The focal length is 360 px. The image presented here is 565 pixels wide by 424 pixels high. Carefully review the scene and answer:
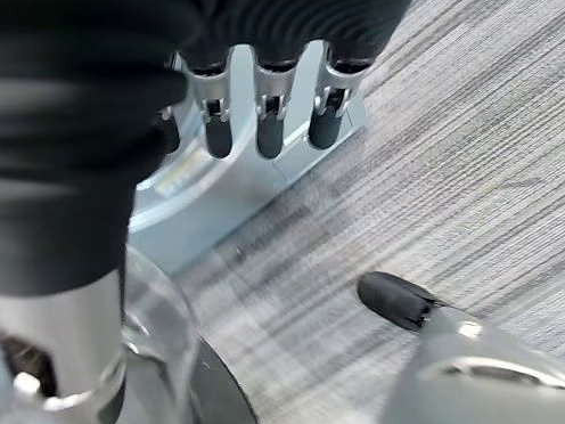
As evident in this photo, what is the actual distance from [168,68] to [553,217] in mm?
612

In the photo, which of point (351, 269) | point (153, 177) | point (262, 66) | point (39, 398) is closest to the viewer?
point (39, 398)

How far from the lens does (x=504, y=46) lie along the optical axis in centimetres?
59.6

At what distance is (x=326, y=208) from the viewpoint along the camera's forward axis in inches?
24.46

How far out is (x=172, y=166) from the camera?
0.462 metres

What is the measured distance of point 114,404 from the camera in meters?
0.075

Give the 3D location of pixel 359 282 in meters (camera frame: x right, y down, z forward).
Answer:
(0.118, 0.111, 0.580)

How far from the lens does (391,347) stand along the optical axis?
1.820 feet

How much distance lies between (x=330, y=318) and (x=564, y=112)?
43.4 centimetres

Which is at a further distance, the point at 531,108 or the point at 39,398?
the point at 531,108

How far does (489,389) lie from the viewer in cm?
18.4

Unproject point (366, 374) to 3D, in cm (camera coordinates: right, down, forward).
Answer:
(12.5, 24.7, 55.6)

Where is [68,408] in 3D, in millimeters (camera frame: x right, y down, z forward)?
(-41, 38, 64)

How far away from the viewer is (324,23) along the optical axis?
94mm

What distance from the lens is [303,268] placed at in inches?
24.08

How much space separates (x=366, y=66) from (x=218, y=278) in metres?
0.570

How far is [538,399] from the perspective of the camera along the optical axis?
17.1 cm

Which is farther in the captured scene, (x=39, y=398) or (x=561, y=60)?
(x=561, y=60)

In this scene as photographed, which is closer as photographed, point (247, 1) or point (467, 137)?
point (247, 1)

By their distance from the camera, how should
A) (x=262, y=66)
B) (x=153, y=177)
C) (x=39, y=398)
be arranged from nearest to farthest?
(x=39, y=398) < (x=262, y=66) < (x=153, y=177)

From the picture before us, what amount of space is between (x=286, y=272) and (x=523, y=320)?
333 mm
